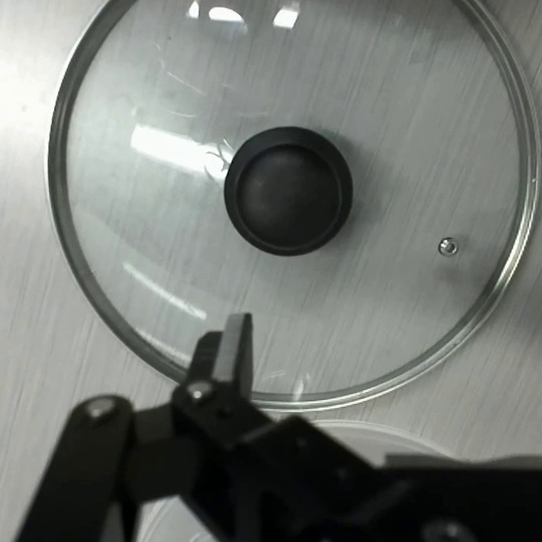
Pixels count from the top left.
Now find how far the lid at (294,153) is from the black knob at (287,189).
16 millimeters
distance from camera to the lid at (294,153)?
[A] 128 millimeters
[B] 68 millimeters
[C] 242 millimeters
[C]
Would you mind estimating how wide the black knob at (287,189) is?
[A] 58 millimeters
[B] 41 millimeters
[A]
